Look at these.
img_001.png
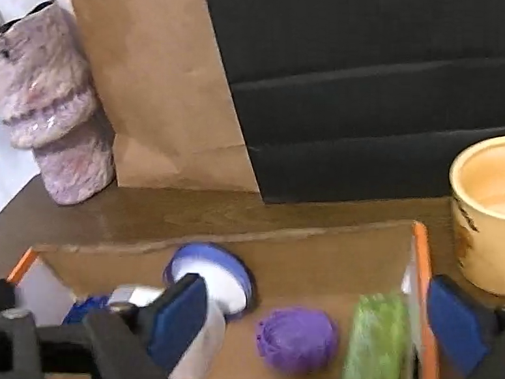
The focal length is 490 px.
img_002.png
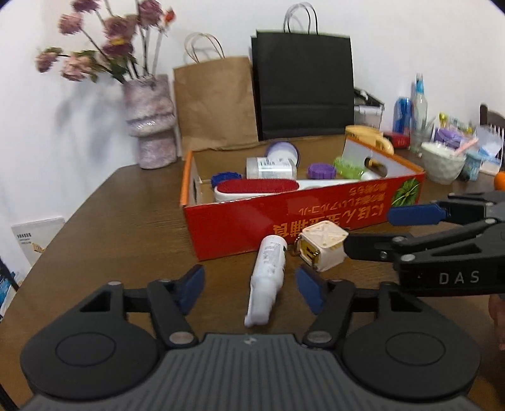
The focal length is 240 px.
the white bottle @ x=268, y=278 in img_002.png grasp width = 2.9 centimeters
